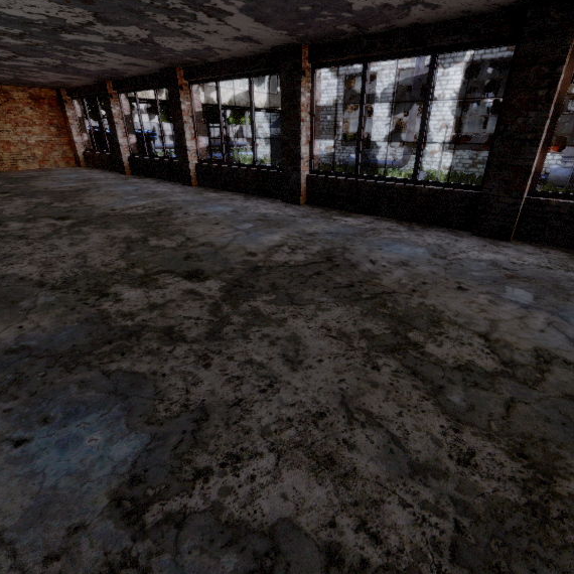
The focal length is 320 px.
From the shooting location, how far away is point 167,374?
2.41 m

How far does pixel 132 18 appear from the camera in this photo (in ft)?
17.5

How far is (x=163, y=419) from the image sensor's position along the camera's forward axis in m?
2.03

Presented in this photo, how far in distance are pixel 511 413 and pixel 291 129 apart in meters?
7.08

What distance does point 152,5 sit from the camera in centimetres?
476

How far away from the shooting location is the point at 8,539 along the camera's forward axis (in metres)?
1.45

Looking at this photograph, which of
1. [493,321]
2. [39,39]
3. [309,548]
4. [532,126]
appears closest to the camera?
[309,548]

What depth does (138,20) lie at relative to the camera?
5.43 meters

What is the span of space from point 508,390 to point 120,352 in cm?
294

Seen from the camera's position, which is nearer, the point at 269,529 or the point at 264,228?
the point at 269,529

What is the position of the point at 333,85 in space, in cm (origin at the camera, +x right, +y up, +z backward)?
(387, 1652, -2659)

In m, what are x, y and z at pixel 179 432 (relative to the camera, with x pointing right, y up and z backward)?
(-0.64, -0.87, -1.94)

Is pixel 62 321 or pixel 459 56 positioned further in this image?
pixel 459 56

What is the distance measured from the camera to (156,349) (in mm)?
2684

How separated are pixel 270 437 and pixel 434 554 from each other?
951 mm

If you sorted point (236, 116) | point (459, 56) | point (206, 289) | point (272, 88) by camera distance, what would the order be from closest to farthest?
point (206, 289) → point (459, 56) → point (272, 88) → point (236, 116)

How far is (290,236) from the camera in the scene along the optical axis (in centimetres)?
558

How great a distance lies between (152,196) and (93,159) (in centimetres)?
898

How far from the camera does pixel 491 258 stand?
455cm

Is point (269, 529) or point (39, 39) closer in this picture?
point (269, 529)

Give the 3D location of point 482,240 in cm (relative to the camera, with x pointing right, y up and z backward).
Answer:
(332, 79, -533)

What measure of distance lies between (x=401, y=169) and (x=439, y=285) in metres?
24.4

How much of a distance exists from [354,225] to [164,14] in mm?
4511
